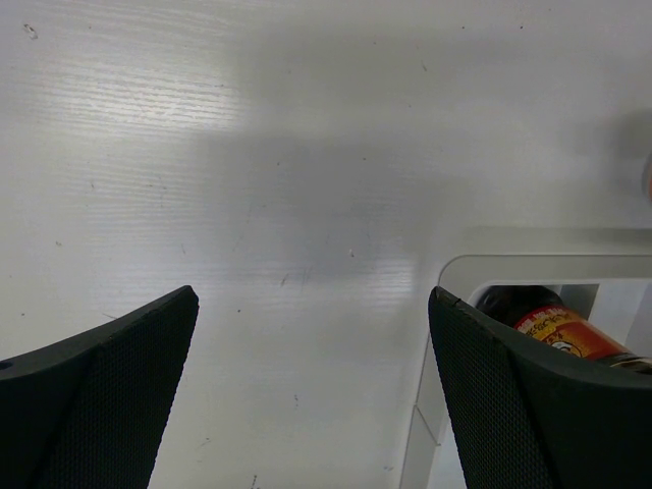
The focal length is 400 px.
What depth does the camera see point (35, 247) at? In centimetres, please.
About 23.8 cm.

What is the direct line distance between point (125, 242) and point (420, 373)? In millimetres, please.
About 238 mm.

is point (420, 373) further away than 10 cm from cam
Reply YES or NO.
YES.

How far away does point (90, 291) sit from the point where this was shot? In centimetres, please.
About 25.3 cm.

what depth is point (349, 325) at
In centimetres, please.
About 29.5 cm.

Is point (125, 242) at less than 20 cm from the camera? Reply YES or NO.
NO.

